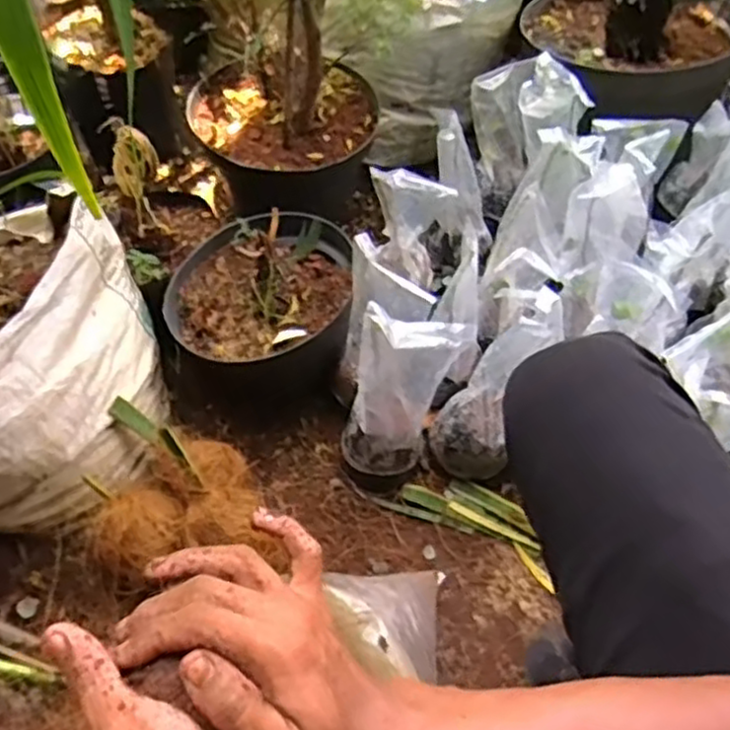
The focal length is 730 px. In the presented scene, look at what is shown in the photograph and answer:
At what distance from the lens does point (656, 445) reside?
1.480 ft

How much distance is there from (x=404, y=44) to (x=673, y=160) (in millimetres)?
443

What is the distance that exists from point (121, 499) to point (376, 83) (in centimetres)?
77.0

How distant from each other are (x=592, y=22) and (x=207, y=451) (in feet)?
3.248

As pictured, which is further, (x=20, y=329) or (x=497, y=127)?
(x=497, y=127)

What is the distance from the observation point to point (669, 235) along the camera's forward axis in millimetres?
849

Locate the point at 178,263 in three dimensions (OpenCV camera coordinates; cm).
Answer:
(-24.6, -13.3, 95.8)

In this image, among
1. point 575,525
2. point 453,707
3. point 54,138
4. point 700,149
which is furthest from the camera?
point 700,149

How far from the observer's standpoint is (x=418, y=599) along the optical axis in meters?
0.762

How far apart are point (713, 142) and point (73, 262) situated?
861mm

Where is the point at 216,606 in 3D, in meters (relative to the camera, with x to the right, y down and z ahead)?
(-0.068, 0.110, 0.333)

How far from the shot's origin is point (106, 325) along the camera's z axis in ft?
2.689

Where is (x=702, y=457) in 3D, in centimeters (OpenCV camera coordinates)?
(21.6, 5.9, 46.6)

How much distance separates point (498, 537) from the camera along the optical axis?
2.758 ft

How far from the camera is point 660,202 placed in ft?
3.652

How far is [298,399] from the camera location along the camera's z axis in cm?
94.9

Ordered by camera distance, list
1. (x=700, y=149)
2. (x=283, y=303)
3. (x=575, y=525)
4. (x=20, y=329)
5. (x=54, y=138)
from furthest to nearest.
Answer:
1. (x=700, y=149)
2. (x=283, y=303)
3. (x=20, y=329)
4. (x=575, y=525)
5. (x=54, y=138)

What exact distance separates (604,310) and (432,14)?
0.583 m

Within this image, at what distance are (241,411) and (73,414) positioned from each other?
0.762ft

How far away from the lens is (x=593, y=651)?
1.562 ft

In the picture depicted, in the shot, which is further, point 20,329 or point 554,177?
point 554,177

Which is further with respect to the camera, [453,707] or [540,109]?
[540,109]

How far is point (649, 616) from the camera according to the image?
1.460 feet
